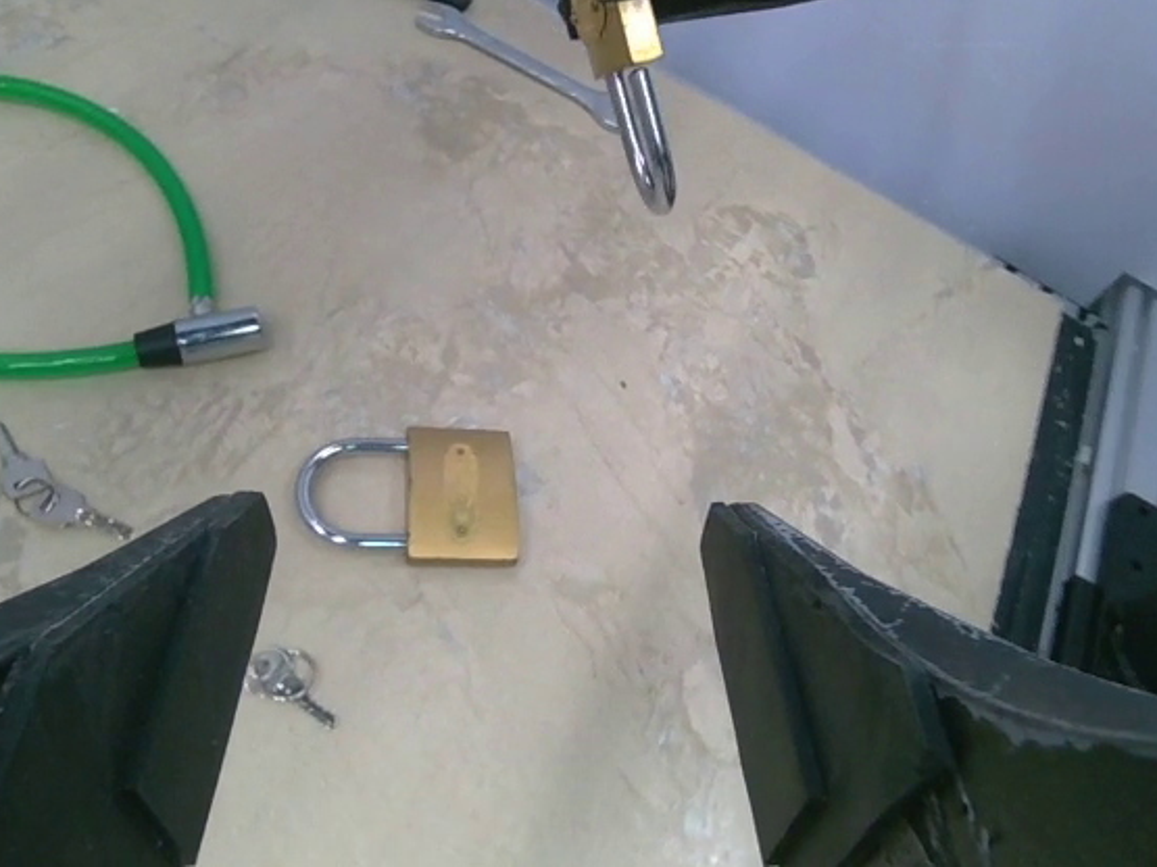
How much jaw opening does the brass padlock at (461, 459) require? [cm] Something like 5.9 cm.
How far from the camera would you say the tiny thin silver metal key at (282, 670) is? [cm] It's 36.9 cm away.
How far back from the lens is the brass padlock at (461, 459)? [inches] It's 16.7 in away.
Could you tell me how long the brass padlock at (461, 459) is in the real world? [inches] About 3.9 in.
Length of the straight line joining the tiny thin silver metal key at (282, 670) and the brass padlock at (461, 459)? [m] ~0.121 m
